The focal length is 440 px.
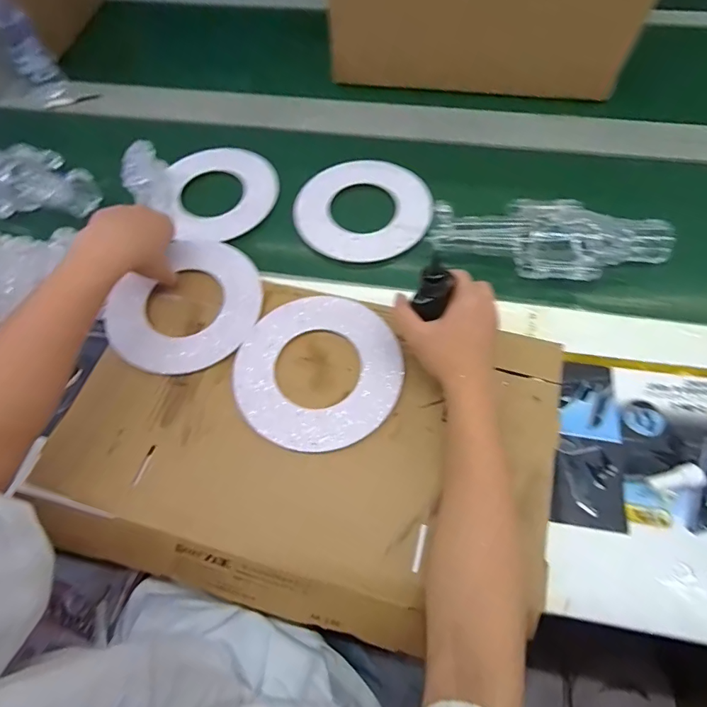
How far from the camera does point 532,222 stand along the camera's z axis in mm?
552

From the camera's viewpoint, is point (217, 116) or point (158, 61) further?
point (158, 61)

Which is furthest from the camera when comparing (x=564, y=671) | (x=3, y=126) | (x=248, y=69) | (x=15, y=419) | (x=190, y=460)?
(x=248, y=69)

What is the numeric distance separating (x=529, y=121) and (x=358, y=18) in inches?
14.21

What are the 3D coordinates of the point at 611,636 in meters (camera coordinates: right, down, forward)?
(0.553, 0.606, 0.940)

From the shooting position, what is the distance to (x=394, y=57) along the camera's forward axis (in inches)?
30.48

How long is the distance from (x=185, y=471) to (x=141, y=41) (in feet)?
3.081

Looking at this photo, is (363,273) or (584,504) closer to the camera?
(584,504)

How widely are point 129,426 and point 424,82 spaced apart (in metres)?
0.767

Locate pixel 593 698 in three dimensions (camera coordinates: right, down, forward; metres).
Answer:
(0.501, 0.720, 0.917)

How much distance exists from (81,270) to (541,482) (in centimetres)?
49.4

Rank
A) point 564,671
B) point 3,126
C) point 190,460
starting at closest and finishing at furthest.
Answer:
point 190,460 → point 3,126 → point 564,671

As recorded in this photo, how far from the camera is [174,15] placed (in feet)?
3.073

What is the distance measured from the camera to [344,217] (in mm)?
636

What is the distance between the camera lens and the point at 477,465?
406mm

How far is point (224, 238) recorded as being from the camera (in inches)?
25.07

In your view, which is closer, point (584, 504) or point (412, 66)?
point (584, 504)

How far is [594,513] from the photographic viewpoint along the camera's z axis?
1.440 ft

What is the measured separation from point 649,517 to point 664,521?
0.013m

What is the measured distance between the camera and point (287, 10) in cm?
107.8

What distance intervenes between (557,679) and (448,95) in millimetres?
1236

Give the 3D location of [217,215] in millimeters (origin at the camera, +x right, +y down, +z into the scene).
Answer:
(-207, -209, 666)

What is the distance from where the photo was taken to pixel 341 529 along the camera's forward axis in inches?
18.75
